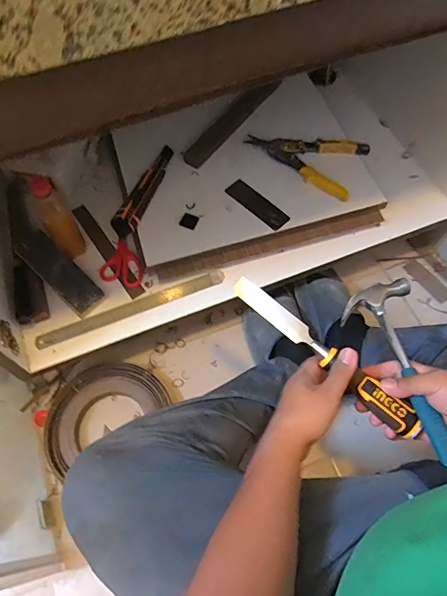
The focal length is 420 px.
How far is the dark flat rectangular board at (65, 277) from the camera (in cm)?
74.1
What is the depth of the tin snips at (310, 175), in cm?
83.7
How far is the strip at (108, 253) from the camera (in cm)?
81.0
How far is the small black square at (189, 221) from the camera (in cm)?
78.2
